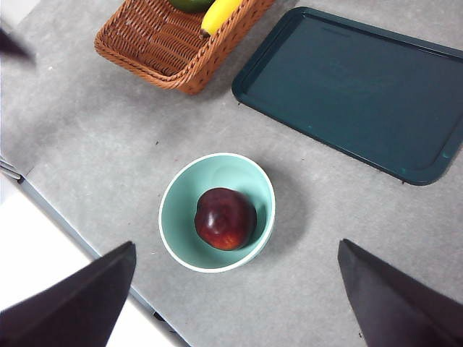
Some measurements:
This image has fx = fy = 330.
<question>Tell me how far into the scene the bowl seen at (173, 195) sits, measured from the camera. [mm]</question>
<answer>around 358 millimeters</answer>
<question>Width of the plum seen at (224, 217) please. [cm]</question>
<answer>around 6.1 centimeters</answer>
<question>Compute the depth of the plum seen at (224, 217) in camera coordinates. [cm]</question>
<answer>around 30.7 centimeters</answer>
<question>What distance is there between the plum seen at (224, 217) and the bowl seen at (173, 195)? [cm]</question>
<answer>around 7.8 centimeters</answer>
